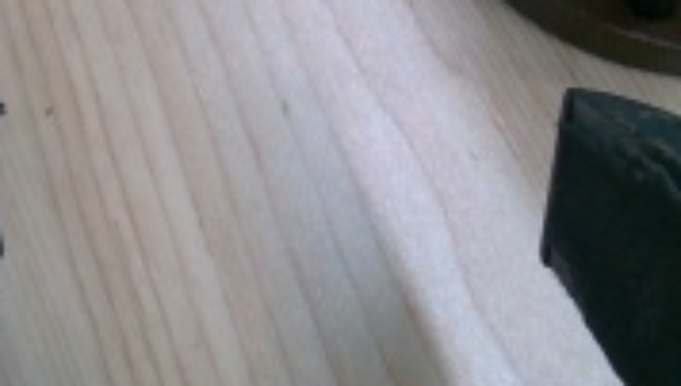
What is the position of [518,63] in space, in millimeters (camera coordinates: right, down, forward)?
(34, -26, 169)

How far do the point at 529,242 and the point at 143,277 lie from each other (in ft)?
0.230

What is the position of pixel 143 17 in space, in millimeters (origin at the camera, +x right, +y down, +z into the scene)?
(-40, -36, 165)

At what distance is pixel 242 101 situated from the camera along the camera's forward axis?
16.2 centimetres

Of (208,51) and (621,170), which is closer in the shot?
(621,170)

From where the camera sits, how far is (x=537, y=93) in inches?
6.58

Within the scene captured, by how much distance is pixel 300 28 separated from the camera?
0.167 m

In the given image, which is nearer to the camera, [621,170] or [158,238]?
[621,170]

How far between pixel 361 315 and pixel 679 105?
0.073 meters

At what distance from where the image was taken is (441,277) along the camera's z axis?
15.6 centimetres

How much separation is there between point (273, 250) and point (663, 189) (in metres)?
0.083

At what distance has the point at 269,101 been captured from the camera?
0.163 m

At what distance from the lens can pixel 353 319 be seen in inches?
6.02

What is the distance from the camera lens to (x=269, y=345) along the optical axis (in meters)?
0.150

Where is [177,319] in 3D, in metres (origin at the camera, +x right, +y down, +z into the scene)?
(-0.029, 0.023, 0.150)

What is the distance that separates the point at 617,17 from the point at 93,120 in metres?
0.101

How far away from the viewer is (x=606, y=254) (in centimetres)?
9.5

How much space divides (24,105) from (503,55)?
0.095 meters

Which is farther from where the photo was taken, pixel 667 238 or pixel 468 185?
pixel 468 185

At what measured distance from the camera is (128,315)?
0.149 meters
